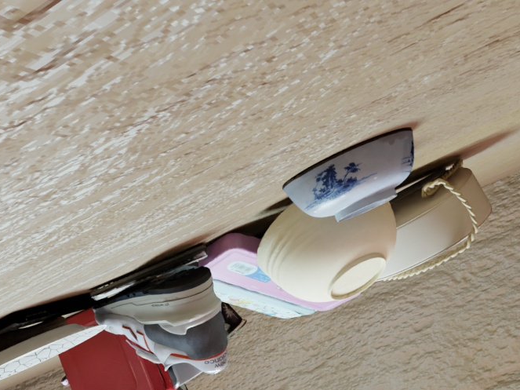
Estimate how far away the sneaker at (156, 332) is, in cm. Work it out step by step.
Edges: (96, 322), (212, 280)
Real size across the view ≈ 14.3 cm
Size in the image = √((212 − 96)² + (322 − 280)²) = 123 px
Focal length ≈ 720 px
Distance from the camera = focal length × real size ÷ size in the image = 720 × 14.3 ÷ 123 = 83.7 cm
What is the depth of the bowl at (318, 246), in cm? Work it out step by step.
Edges: (257, 250), (393, 250)
Real size across the view ≈ 14.0 cm
Size in the image = 393 − 257 = 136 px
Distance from the camera = focal length × real size ÷ size in the image = 720 × 14.0 ÷ 136 = 74.1 cm
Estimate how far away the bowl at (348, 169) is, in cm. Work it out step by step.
Edges: (285, 193), (413, 137)
Real size across the view ≈ 11.7 cm
Size in the image = √((413 − 285)² + (193 − 137)²) = 140 px
Distance from the camera = focal length × real size ÷ size in the image = 720 × 11.7 ÷ 140 = 60.2 cm
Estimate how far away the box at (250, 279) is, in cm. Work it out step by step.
Edges: (199, 263), (347, 301)
Real size across the view ≈ 18.7 cm
Size in the image = √((347 − 199)² + (301 − 263)²) = 153 px
Distance from the camera = focal length × real size ÷ size in the image = 720 × 18.7 ÷ 153 = 88.0 cm
